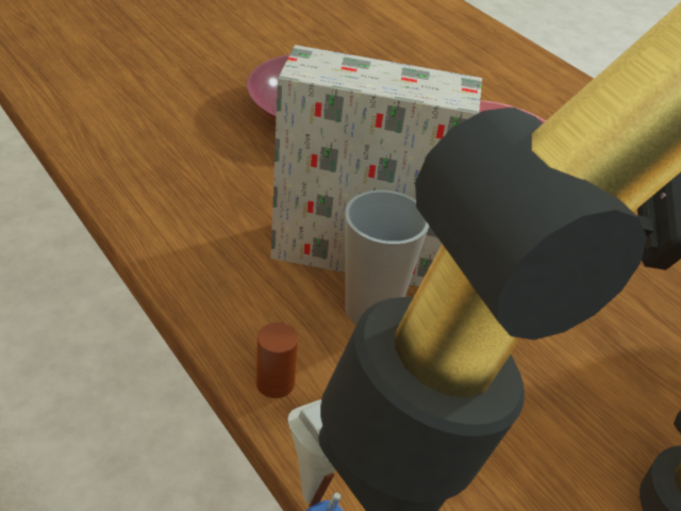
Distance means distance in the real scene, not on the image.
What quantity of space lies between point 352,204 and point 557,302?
15.91 inches

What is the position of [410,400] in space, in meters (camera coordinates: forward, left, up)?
(0.287, -0.026, -0.054)

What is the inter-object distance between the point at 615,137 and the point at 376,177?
0.432 metres

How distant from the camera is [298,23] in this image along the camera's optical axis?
114.2cm

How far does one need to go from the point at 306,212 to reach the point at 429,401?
0.436 m

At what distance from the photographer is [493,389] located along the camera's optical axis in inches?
12.10

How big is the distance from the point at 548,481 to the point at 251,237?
36.3 centimetres

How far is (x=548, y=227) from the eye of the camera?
233 mm

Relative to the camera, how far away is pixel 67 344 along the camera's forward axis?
64.94 inches

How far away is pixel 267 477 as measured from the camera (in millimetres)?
593

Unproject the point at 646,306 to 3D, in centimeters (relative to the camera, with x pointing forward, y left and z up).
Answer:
(75.3, -30.0, -5.0)

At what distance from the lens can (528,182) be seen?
0.247 m

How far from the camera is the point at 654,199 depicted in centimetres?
62.9

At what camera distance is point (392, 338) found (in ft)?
1.020

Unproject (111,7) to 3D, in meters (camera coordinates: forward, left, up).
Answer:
(1.123, 0.328, 0.354)

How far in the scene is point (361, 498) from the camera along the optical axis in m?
0.344
